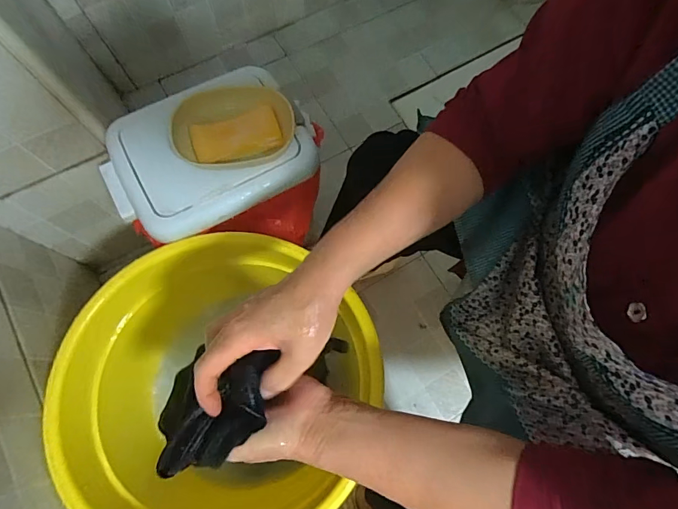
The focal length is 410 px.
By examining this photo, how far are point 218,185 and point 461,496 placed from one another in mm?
425

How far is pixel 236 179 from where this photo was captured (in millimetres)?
528

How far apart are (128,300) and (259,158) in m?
0.243

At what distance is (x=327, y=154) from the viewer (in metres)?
0.965

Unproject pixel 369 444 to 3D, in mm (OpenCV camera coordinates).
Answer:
(24, 144, 307)

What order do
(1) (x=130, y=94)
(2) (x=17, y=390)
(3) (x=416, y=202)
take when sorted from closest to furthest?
(3) (x=416, y=202), (2) (x=17, y=390), (1) (x=130, y=94)

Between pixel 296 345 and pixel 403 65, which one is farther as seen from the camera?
pixel 403 65

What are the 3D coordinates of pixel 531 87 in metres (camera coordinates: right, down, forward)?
(0.160, -0.139, 0.330)

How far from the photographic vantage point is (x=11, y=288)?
0.567 meters

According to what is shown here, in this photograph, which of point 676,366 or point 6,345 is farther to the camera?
point 6,345

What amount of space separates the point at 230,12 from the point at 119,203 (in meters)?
0.674

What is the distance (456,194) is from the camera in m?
0.345

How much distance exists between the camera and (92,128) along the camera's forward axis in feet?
1.868

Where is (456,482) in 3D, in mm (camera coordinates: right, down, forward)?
(83, 161, 283)

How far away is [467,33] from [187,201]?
3.065 feet

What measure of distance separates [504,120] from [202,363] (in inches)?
12.80

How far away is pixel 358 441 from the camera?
1.021 ft

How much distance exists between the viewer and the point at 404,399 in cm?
78.3

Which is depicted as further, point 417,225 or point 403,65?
point 403,65

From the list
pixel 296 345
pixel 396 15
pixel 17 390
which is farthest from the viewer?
pixel 396 15

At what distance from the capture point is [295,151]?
0.546 meters

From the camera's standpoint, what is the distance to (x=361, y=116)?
97.9 cm

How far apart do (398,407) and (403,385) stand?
4.2cm
